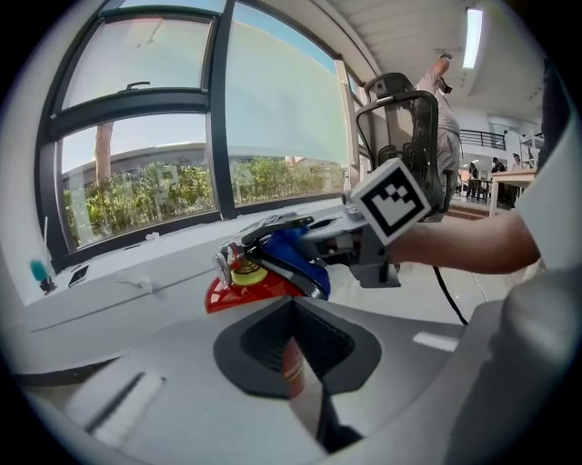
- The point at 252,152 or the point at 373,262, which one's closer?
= point at 373,262
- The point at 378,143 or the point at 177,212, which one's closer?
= point at 177,212
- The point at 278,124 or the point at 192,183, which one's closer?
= point at 192,183
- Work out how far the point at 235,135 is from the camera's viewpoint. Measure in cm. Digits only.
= 68.7
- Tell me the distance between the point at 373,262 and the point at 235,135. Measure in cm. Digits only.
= 90.8
